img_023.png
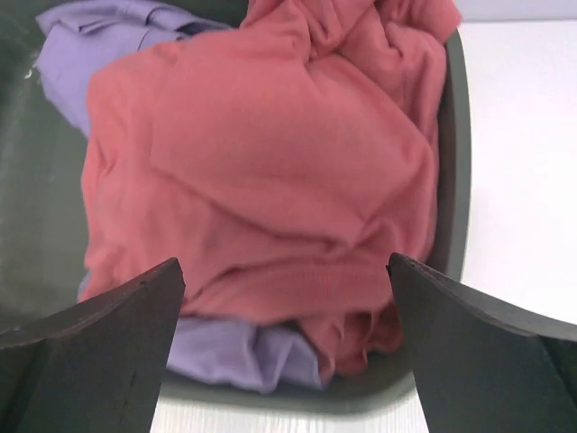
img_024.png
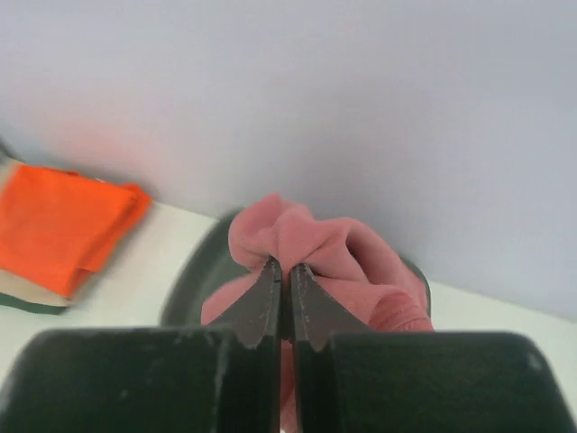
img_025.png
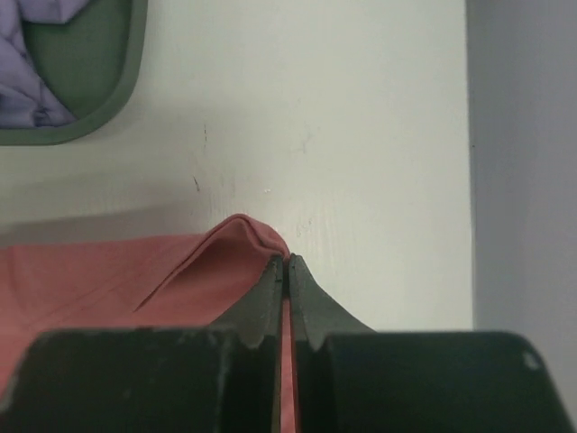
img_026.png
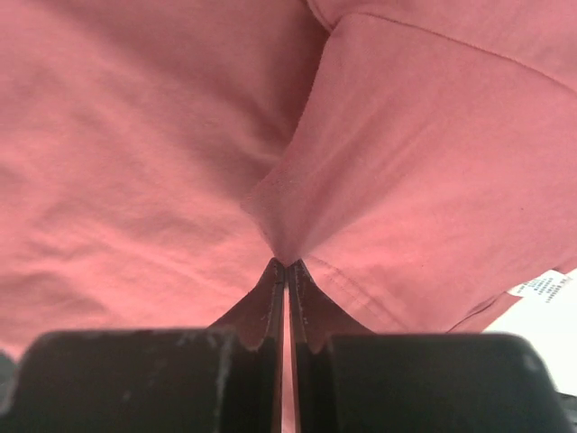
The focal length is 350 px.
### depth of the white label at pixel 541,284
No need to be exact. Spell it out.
Twenty-four centimetres

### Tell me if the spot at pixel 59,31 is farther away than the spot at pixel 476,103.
No

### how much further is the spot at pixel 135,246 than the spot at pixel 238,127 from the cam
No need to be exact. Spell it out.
Four centimetres

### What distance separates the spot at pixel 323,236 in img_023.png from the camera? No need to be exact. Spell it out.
Eighteen centimetres

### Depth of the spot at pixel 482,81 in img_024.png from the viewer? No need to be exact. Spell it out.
Thirty-two centimetres

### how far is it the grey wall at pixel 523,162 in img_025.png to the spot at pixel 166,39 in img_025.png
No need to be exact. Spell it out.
Thirty-eight centimetres

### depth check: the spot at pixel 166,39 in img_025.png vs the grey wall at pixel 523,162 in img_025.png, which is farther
The grey wall at pixel 523,162 in img_025.png

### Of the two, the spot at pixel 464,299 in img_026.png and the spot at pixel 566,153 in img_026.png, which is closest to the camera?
The spot at pixel 566,153 in img_026.png

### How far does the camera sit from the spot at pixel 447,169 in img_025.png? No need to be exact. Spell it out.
Thirty-eight centimetres

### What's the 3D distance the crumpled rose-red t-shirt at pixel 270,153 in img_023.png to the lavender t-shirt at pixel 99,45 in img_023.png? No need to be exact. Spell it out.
Sixteen centimetres

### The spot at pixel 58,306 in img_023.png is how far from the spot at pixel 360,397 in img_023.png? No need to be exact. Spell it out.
Twenty-three centimetres

